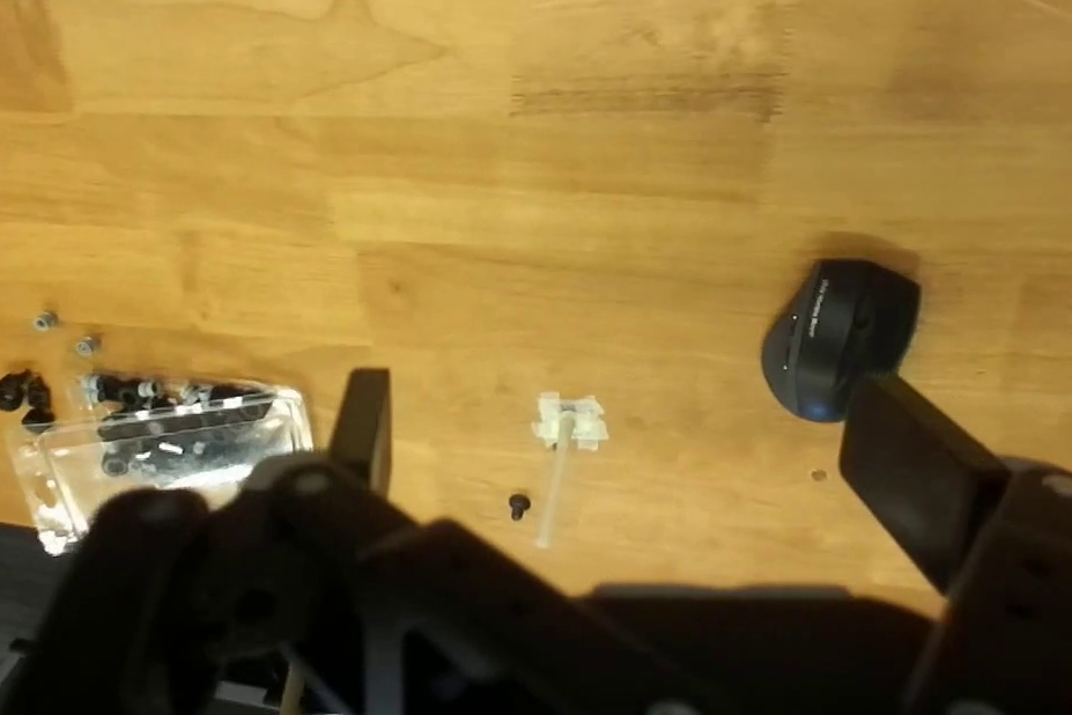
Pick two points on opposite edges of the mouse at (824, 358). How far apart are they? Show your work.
Physical span ≈ 9.2 cm
Edge pixels: (789, 411), (887, 269)
Span in the image = √((887 - 789)² + (411 - 269)²) = 173 px
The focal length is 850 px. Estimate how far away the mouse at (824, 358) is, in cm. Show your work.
Distance from the camera = focal length · physical span / span in the image = 850 · 9.2 / 173 = 45.2 cm
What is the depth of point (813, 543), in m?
0.550
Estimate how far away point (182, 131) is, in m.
0.509
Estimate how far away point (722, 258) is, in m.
0.467
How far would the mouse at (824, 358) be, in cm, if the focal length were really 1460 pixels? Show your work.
Distance from the camera = focal length · physical span / span in the image = 1460 · 9.2 / 173 = 77.6 cm
